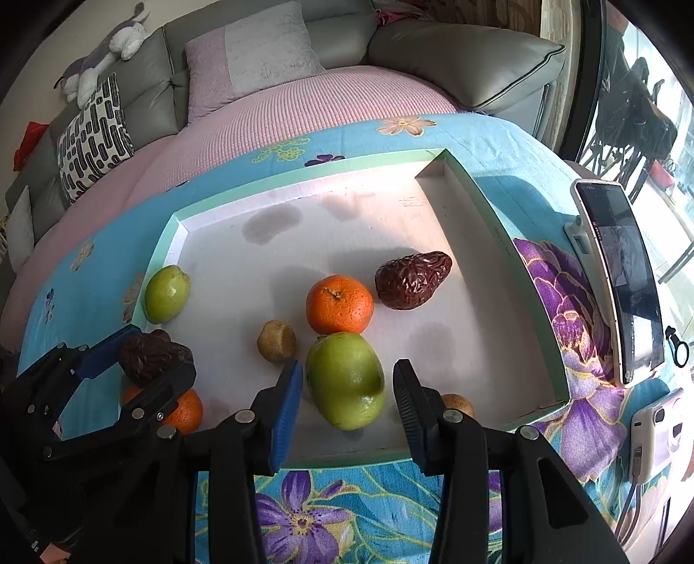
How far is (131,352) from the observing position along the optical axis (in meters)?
0.126

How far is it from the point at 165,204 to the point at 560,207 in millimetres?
506

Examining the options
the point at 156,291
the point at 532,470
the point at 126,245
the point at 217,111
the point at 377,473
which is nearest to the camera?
the point at 532,470

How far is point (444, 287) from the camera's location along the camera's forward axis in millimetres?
173

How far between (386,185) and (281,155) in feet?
0.536

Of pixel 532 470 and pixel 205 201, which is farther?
pixel 205 201

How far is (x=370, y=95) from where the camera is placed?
38.1cm

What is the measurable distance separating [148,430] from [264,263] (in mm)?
155

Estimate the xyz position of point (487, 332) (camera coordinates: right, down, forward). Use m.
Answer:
(0.091, 0.022, 0.152)

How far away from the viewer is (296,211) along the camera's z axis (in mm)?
237

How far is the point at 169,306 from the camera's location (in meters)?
0.183

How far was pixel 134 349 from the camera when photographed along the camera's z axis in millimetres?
127

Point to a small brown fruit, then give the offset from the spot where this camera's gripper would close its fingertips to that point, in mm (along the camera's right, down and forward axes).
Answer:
(276, 340), offset (-42, -12, 22)

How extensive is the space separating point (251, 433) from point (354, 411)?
0.194ft

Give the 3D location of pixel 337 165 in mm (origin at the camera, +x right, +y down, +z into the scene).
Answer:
(-8, -123, 224)

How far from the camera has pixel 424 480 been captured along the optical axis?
119mm

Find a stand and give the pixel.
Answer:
[583,240]

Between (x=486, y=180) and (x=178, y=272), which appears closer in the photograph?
(x=178, y=272)

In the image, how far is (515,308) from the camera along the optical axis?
15.2 cm

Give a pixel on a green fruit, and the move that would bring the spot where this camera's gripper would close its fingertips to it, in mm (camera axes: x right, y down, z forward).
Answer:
[345, 381], offset (-1, 2, -11)
